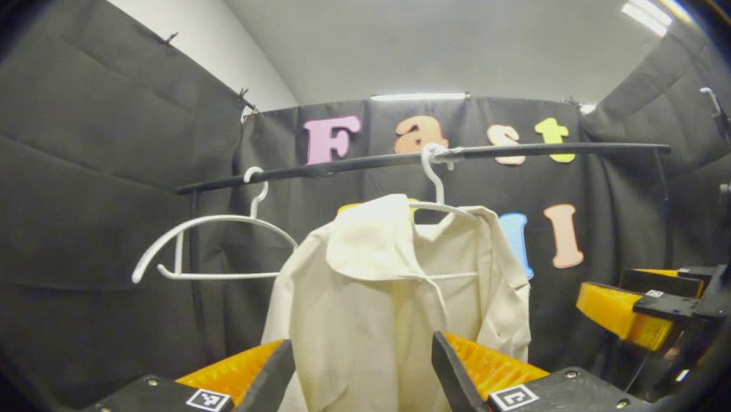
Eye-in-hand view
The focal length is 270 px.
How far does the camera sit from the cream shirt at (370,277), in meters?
0.229 m
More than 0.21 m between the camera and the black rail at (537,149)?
yes
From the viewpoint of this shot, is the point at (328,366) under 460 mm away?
yes
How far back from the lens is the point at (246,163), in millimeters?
1215 mm
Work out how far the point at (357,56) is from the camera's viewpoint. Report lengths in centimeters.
238.6 cm
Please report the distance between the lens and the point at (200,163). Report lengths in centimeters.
100.1 cm
